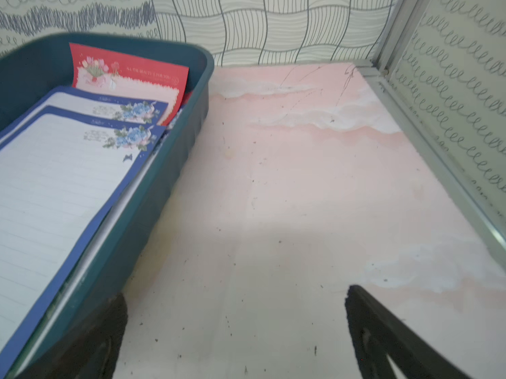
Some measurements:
To bring the tool in line with the stationery paper at (4, 227), nudge it left.
Counting only the direction the gripper points, the stationery paper at (4, 227) is ahead of the jaw tips by 0.094 meters.
